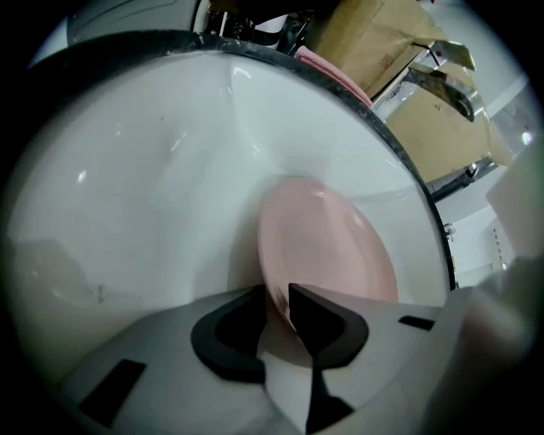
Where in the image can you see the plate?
[332, 241]

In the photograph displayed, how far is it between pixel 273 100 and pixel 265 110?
0.047 ft

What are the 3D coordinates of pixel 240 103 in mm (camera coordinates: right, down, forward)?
(-38, -134, 114)

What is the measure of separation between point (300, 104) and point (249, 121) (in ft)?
0.211

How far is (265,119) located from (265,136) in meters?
0.023

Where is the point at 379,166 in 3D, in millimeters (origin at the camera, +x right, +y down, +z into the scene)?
(183, -93, 175)

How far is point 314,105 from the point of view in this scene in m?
0.116

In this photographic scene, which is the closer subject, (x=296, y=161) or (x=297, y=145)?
(x=297, y=145)

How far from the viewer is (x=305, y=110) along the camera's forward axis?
0.122 meters

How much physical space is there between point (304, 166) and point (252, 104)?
0.376 ft

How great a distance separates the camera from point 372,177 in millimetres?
197

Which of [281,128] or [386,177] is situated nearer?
[281,128]

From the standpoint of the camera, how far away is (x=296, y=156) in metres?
0.178

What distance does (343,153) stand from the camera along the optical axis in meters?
0.166

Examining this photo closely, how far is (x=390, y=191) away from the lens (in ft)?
0.715

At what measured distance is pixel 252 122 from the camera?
136 mm

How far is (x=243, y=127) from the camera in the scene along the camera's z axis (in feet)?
0.456

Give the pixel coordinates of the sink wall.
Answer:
(127, 196)
